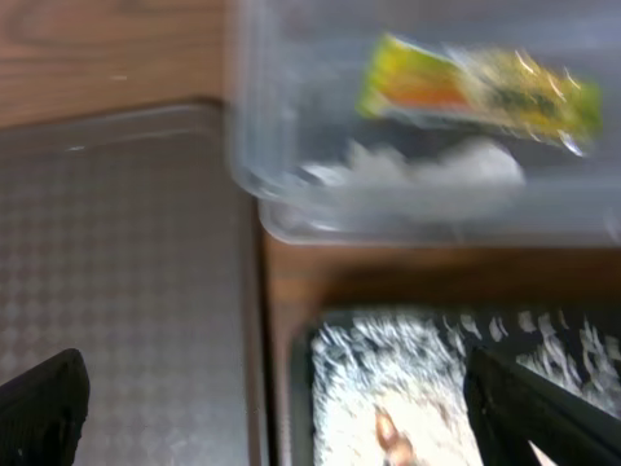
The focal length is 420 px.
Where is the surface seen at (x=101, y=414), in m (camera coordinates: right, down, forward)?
(-0.138, 0.120, 0.264)

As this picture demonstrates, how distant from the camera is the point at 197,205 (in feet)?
0.932

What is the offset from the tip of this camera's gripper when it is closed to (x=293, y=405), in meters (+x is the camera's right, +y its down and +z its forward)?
(-0.001, 0.070, 0.159)

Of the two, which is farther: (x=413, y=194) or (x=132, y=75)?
(x=132, y=75)

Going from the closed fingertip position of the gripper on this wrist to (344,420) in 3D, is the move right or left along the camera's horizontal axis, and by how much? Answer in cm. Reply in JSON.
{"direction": "right", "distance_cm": 3.0}

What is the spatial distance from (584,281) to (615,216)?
4.0 cm

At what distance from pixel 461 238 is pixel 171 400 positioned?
20.8 cm

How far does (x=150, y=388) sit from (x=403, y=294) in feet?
0.565

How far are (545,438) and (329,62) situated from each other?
0.848 feet

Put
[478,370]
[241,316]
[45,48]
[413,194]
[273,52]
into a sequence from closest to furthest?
1. [478,370]
2. [413,194]
3. [241,316]
4. [273,52]
5. [45,48]

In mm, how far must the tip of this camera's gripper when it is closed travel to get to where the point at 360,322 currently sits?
173

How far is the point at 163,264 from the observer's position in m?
0.278

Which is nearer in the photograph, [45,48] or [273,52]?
[273,52]

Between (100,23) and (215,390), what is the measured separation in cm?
29.6

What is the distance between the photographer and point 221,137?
0.957ft

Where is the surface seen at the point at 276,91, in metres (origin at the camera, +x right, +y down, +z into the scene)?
(-0.024, -0.099, 0.290)

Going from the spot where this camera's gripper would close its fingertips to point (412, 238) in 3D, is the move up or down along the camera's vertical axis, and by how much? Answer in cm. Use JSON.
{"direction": "up", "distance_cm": 3.1}

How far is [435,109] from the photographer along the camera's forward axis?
254 millimetres

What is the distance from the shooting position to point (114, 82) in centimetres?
30.9

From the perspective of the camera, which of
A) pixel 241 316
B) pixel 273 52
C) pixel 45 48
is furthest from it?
pixel 45 48

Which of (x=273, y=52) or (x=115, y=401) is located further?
(x=273, y=52)

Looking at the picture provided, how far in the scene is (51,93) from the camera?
1.025 feet

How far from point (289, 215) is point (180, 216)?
0.077 m

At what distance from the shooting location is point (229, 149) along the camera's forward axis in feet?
0.953

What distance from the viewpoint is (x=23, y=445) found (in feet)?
0.230

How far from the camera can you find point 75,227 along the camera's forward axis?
28.9 cm

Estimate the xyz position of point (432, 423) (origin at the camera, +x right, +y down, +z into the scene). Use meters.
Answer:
(0.068, 0.108, 0.245)
